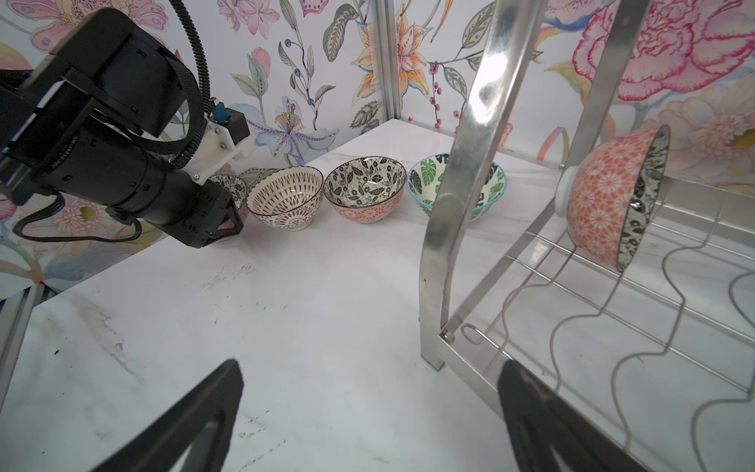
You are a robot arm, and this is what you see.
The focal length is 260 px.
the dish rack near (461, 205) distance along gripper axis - 6.9 cm
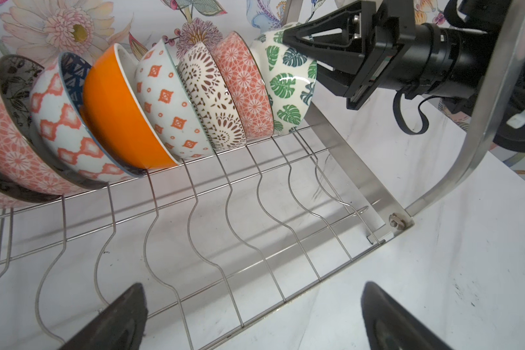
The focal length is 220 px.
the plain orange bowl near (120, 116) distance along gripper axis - 10.6 cm
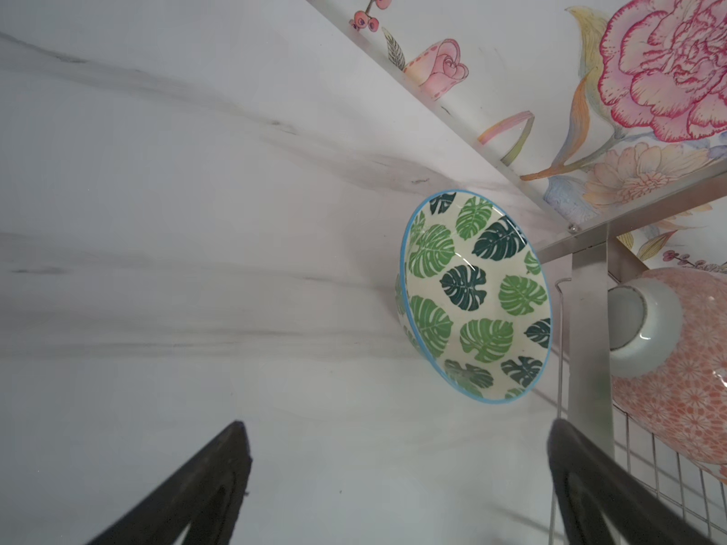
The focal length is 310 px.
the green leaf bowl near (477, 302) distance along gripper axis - 13.6 cm
